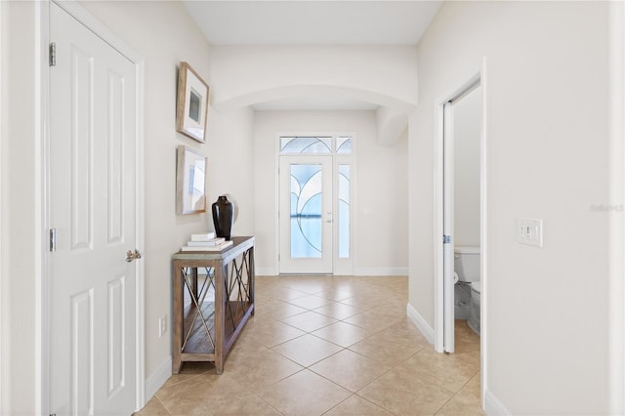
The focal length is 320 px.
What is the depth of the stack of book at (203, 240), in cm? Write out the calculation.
Endpoints: (184, 245), (232, 244)
Physical span ≈ 35.9 cm
Span in the image = √((232 - 184)² + (245 - 244)²) = 48 px
Depth = focal length · physical span / span in the image = 320 · 35.9 / 48 = 239.3 cm
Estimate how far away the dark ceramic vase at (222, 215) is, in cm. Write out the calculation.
Endpoints: (225, 195), (225, 240)
Physical span ≈ 39.0 cm
Span in the image = 240 - 195 = 45 px
Depth = focal length · physical span / span in the image = 320 · 39.0 / 45 = 277.3 cm
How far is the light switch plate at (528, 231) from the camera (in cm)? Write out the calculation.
Endpoints: (530, 218), (530, 245)
Physical span ≈ 12.4 cm
Span in the image = 245 - 218 = 27 px
Depth = focal length · physical span / span in the image = 320 · 12.4 / 27 = 147.0 cm
